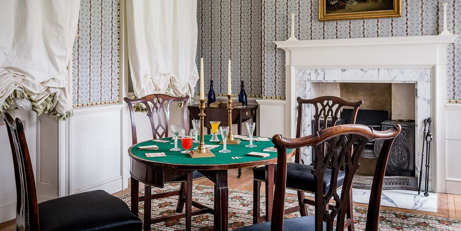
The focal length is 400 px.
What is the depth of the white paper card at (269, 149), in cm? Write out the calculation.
Endpoints: (262, 149), (276, 149)
Real span ≈ 8.4 cm
Span in the image = 276 - 262 = 14 px
Distance = focal length × real span / span in the image = 400 × 8.4 / 14 = 240.0 cm
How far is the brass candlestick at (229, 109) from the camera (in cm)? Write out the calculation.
Endpoints: (231, 96), (231, 144)
Real span ≈ 31.8 cm
Span in the image = 144 - 96 = 48 px
Distance = focal length × real span / span in the image = 400 × 31.8 / 48 = 265.0 cm
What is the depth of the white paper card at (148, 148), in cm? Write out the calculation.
Endpoints: (138, 147), (158, 147)
Real span ≈ 12.5 cm
Span in the image = 158 - 138 = 20 px
Distance = focal length × real span / span in the image = 400 × 12.5 / 20 = 250.0 cm
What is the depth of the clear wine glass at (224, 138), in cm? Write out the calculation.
Endpoints: (224, 126), (224, 153)
Real span ≈ 15.7 cm
Span in the image = 153 - 126 = 27 px
Distance = focal length × real span / span in the image = 400 × 15.7 / 27 = 232.6 cm
